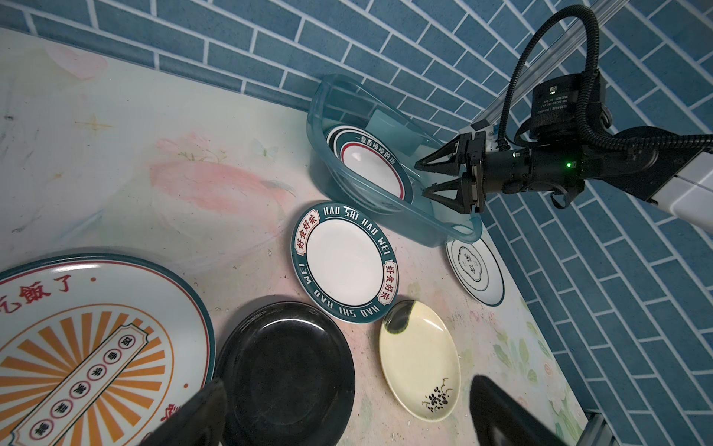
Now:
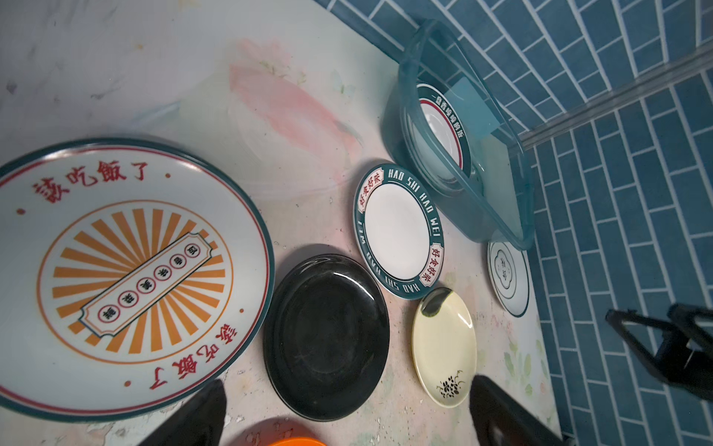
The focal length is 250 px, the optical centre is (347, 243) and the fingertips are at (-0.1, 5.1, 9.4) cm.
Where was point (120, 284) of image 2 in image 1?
[51, 397]
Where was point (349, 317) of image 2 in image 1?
[308, 359]
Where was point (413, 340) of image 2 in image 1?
[382, 363]
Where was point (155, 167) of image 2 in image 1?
[79, 275]
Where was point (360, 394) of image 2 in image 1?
[329, 436]
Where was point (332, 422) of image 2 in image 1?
out of view
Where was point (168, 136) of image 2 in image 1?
[93, 244]
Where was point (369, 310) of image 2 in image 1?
[328, 346]
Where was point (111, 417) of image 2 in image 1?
out of view
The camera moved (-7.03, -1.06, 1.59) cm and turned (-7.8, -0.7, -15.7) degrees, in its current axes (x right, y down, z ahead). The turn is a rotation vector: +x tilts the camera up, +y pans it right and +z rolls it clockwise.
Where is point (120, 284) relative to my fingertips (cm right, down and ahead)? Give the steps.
Same point in image 1: (51, 397)
Lens distortion: small
Corrected for the turn = (51, 397) rotated by (7.8, 0.7, 15.7) degrees = (48, 275)
Parallax in x = 48 − 120 = -72 px
Pixels from centre = 48 − 347 = -299 px
Depth = (focal length × move right − pixels from centre × move ahead) / parallax = (250 × (-7.03) − (-299) × 1.59) / (-72) = (-1757.5 − (-475.41)) / (-72) = -1282.09 / (-72) = 17.8 cm
Right of the camera ≈ -16.2 cm
Down from the camera ≈ 2.6 cm
Offset = (right, down, depth) − fingertips = (-16.2, 2.6, 17.8) − (-0.1, 5.1, 9.4) = (-16.1, -2.5, 8.4) cm
Between the fingers? no
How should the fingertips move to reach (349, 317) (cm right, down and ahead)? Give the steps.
Same point in image 1: (308, 359)
Lens distortion: small
Corrected for the turn = (308, 359) rotated by (7.8, 0.7, 15.7) degrees = (289, 307)
Parallax in x = 289 − 349 = -60 px
Pixels from centre = 289 − 347 = -58 px
Depth = (focal length × move right − pixels from centre × move ahead) / parallax = (250 × (-7.03) − (-58) × 1.59) / (-60) = (-1757.5 − (-92.22)) / (-60) = -1665.28 / (-60) = 27.8 cm
Right of the camera ≈ 0.3 cm
Down from the camera ≈ 7.7 cm
Offset = (right, down, depth) − fingertips = (0.3, 7.7, 27.8) − (-0.1, 5.1, 9.4) = (0.4, 2.6, 18.4) cm
Between the fingers? no
